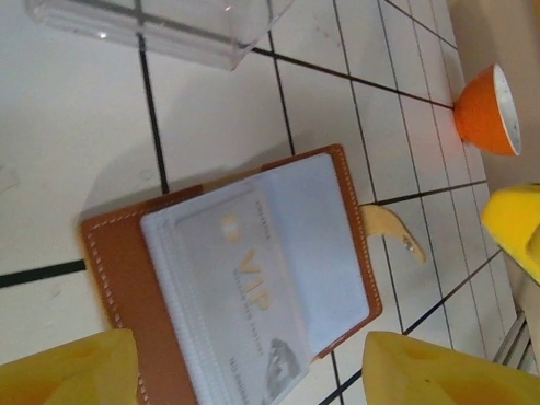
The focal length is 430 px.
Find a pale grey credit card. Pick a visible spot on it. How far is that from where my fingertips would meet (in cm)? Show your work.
Where the fingertips would meet: pixel (248, 351), depth ≈ 9.4 cm
Pale grey credit card: pixel (228, 240), depth ≈ 18.0 cm
Forward = object depth - fingertip depth = 18.0 - 9.4 = 8.6 cm
Right of the fingertips ≈ -0.7 cm
Down from the fingertips ≈ -1.5 cm
Distance = sqrt(forward^2 + right^2 + down^2) = sqrt(8.6^2 + (-0.7)^2 + (-1.5)^2) = 8.8 cm
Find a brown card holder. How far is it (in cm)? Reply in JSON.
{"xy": [114, 243], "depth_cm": 15.1}
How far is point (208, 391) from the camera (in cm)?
16.1
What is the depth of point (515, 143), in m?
0.553
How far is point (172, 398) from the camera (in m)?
0.154
